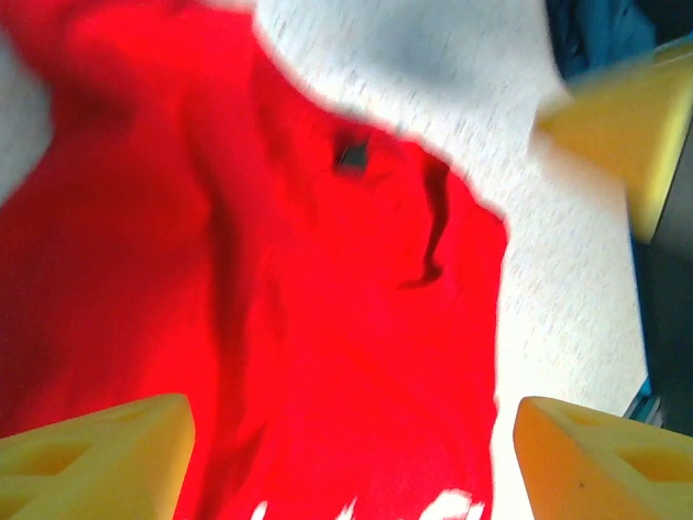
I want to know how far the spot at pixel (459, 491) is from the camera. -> roughly 9.5 inches
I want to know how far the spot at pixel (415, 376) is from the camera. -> roughly 8.6 inches
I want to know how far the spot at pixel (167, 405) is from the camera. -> roughly 3.3 inches
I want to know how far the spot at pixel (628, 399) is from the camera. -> roughly 20.0 inches
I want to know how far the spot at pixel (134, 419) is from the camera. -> roughly 3.1 inches
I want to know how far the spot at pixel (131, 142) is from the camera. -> roughly 5.3 inches
